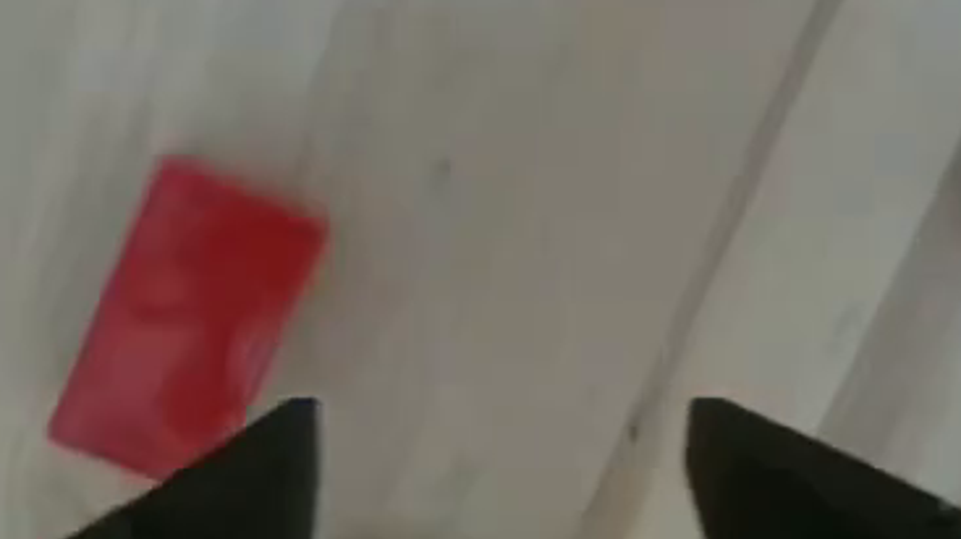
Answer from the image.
Q1. Roughly how long would you say the red block is?
A1. approx. 5.9 cm

Q2. Measure the width of the red block from the image.
A2. approx. 3.3 cm

